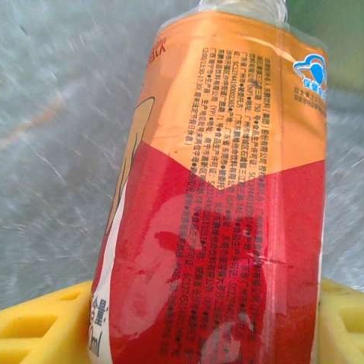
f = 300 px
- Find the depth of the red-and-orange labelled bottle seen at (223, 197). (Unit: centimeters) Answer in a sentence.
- That's 6.7 centimeters.
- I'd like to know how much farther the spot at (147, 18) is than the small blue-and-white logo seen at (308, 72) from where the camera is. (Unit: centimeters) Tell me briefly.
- Something like 13.8 centimeters.
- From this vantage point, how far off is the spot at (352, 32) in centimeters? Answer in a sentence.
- I'd say 14.0 centimeters.
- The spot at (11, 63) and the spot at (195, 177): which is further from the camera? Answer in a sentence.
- It would be the spot at (11, 63).
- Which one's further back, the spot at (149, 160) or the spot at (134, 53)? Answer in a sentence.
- The farther one is the spot at (134, 53).
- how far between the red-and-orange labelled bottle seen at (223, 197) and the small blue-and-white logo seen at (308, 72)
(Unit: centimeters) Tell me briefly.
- approx 4.3 centimeters
